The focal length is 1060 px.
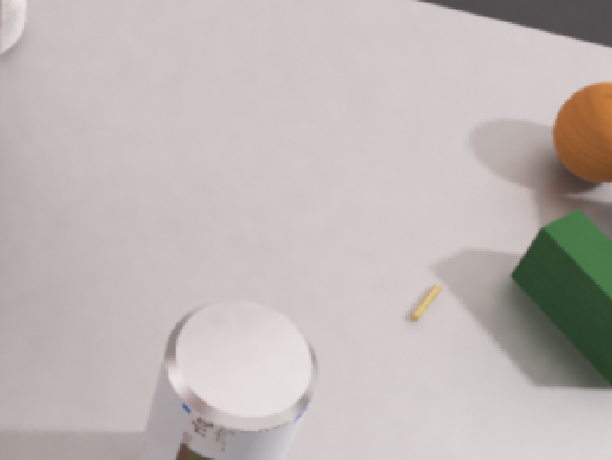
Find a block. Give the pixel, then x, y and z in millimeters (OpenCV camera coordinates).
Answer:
(599, 298), at (170, 40, 628)

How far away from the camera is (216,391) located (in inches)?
16.77

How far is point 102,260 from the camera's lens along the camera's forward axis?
610 millimetres

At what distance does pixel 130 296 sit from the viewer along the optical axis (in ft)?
1.961

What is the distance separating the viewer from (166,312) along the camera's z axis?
59.7cm

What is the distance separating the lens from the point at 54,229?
61.6 cm

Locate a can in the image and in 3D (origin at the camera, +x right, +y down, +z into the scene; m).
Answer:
(222, 419), at (-0.034, 0.076, 0.421)

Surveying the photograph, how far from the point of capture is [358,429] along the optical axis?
0.577 m
